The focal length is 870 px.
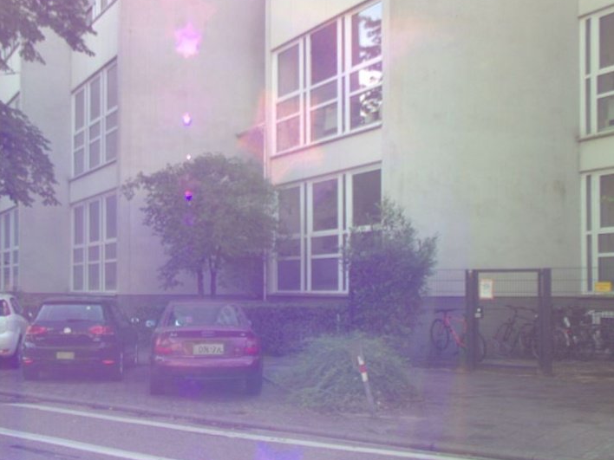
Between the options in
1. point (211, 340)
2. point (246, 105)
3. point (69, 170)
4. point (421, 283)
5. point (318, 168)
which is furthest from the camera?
point (69, 170)

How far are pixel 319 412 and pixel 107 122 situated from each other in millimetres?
16562

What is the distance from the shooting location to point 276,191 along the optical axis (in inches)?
866

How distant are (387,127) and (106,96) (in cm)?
975

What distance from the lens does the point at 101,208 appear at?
28.8m

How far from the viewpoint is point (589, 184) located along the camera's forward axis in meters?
22.1

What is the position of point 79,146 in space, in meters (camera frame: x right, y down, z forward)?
(-7.68, -2.75, 28.53)

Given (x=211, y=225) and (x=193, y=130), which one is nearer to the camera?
(x=211, y=225)

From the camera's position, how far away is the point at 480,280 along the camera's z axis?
1649 cm

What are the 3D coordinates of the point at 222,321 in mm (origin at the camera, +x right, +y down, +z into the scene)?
(-1296, 1349, 12990)

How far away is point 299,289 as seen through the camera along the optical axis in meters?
22.7

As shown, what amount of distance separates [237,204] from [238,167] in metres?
1.19

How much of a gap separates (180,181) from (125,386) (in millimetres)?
8192

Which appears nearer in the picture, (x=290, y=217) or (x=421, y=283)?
(x=421, y=283)

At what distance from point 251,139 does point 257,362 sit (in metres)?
14.4

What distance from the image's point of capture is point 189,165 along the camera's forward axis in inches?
812

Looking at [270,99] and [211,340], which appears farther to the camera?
[270,99]

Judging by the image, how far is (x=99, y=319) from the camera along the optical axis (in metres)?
14.6

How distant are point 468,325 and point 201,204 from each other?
739 cm

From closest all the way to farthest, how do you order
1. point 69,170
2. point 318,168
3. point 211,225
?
point 211,225 → point 318,168 → point 69,170

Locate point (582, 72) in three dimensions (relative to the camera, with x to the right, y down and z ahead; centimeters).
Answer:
(652, -369, 2237)

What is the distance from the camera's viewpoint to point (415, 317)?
1760cm

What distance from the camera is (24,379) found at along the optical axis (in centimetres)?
1456
